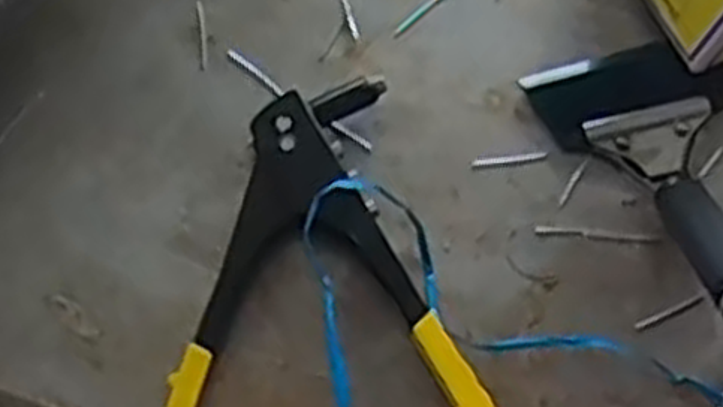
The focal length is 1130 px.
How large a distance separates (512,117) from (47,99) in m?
0.28

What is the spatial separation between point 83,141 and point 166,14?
93 mm

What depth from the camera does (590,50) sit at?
68.5cm

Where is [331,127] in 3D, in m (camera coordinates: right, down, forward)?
(-0.018, -0.044, 0.657)

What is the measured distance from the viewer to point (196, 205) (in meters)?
0.65

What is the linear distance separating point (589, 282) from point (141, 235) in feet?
0.84

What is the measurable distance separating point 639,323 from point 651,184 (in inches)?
3.20

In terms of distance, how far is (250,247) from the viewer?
0.62 m

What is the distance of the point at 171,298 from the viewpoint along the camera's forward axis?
0.63 metres

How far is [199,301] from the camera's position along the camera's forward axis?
0.63m

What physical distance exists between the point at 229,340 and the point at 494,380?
0.15 meters

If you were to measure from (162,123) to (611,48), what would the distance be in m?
0.27

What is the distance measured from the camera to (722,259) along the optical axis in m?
0.60

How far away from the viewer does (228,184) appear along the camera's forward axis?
651mm

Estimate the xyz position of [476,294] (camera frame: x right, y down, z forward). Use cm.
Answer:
(6.4, 5.1, 63.5)

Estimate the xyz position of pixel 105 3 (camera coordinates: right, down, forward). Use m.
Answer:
(-0.155, -0.121, 0.680)

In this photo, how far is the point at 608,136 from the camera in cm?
65.8

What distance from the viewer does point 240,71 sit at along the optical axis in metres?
0.68
